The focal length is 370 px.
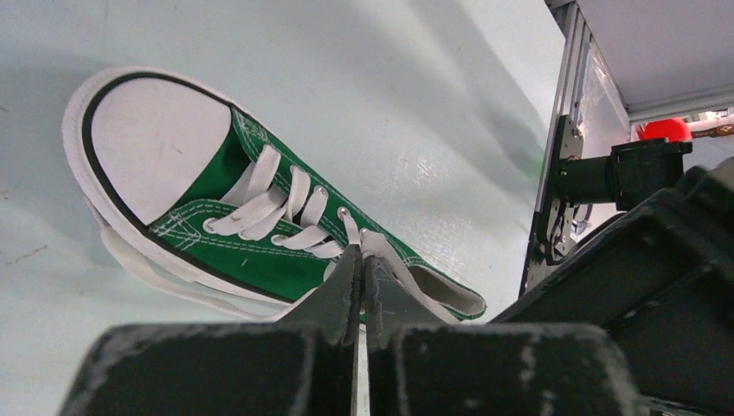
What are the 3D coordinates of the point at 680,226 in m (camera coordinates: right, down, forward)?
(0.093, 0.005, 0.110)

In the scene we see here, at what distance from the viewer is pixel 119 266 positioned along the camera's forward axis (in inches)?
7.40

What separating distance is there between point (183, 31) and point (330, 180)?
0.130m

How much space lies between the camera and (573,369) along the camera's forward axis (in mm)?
32

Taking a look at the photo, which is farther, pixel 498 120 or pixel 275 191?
pixel 498 120

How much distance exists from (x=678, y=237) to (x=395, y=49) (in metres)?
0.274

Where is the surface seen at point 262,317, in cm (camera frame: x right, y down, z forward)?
(-6.8, 6.9, 23.7)

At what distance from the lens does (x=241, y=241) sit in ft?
0.636

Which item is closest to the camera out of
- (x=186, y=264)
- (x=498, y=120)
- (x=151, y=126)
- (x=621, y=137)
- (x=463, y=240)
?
(x=151, y=126)

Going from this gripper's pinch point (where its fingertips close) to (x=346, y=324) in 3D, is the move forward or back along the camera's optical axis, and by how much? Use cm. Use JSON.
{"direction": "back", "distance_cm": 7.5}

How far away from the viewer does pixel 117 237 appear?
18.8 cm

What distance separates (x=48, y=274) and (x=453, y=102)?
34.3 cm

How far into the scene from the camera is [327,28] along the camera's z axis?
0.924 ft

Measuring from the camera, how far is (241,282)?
20.2 cm

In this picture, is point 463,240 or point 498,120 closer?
point 463,240

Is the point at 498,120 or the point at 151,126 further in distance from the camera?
the point at 498,120

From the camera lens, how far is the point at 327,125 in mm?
277

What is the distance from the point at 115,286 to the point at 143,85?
0.101 meters

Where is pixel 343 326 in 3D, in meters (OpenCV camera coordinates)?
(-0.005, 0.023, 0.073)

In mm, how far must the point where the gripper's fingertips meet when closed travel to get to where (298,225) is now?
56

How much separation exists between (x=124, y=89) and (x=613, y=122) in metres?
0.788

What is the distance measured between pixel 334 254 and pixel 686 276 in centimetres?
14.4

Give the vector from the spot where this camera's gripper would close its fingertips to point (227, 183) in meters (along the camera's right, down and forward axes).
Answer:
(-0.068, -0.030, 0.034)

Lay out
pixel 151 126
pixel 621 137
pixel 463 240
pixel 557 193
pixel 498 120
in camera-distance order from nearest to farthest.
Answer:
pixel 151 126 < pixel 463 240 < pixel 498 120 < pixel 557 193 < pixel 621 137

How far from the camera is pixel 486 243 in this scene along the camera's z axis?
407 millimetres

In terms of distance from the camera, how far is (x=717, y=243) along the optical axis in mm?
106

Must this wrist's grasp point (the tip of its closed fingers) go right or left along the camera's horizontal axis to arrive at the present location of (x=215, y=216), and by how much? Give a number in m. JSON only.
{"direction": "left", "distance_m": 0.072}
